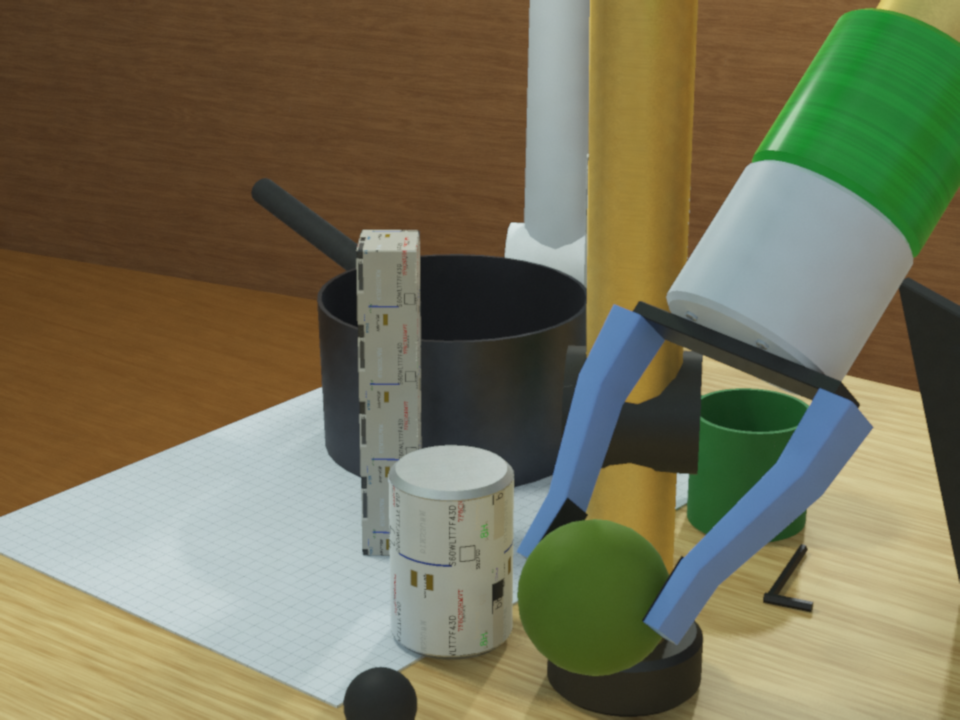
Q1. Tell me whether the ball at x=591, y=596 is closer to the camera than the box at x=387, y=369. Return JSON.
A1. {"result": true}

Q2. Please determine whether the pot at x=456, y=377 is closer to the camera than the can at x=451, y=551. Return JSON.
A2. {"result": false}

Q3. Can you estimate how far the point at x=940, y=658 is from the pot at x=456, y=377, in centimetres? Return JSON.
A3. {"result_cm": 38.1}

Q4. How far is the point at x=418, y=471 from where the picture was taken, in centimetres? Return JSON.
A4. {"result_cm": 114.4}

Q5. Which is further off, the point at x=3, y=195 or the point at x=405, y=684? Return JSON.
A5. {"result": "point at x=3, y=195"}

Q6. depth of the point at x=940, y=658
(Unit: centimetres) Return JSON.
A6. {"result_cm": 116.5}

